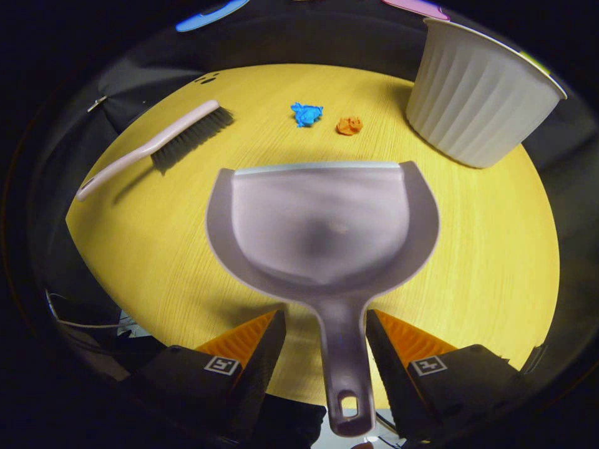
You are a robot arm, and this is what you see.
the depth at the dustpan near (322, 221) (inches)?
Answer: Around 7.0 in
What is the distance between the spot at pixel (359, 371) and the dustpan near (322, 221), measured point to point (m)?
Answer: Around 0.140 m
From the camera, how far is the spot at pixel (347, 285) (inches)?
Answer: Around 5.9 in
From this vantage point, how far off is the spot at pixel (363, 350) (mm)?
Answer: Around 96 mm
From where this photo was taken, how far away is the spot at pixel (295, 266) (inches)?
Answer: Around 6.5 in
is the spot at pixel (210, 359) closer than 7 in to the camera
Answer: Yes
